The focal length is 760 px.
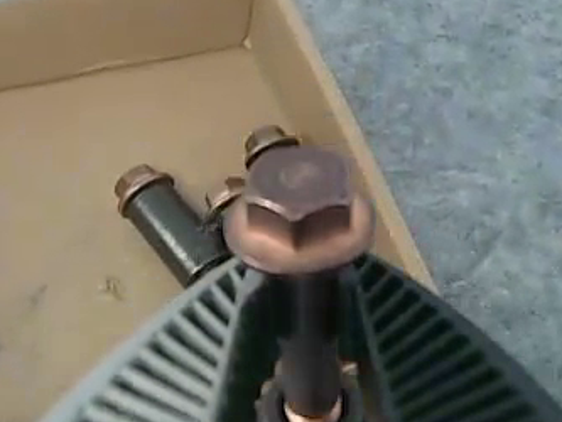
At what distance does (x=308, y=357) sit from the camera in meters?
0.122

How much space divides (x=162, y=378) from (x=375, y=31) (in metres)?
0.225

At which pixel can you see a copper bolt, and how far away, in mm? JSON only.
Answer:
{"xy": [301, 210], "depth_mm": 101}

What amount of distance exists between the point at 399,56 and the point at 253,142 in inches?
2.83

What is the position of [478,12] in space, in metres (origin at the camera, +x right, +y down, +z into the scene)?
(0.079, -0.080, 0.298)

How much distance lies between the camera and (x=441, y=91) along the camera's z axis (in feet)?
0.913

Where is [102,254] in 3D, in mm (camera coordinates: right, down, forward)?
(-56, 13, 251)

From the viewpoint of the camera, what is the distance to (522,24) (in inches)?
11.59

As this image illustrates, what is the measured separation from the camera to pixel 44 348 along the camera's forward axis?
0.236m

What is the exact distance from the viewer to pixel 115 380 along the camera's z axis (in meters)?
0.095

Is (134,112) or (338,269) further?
(134,112)

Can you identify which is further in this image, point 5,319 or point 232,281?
point 5,319

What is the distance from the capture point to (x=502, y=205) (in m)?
0.253

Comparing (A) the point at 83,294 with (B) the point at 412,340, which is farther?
(A) the point at 83,294

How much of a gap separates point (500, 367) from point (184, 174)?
7.29 inches

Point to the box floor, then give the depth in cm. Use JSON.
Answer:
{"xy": [24, 257], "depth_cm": 25.1}

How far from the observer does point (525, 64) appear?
0.931 ft

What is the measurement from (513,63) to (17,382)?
202 mm

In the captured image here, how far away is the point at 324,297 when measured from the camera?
0.370ft
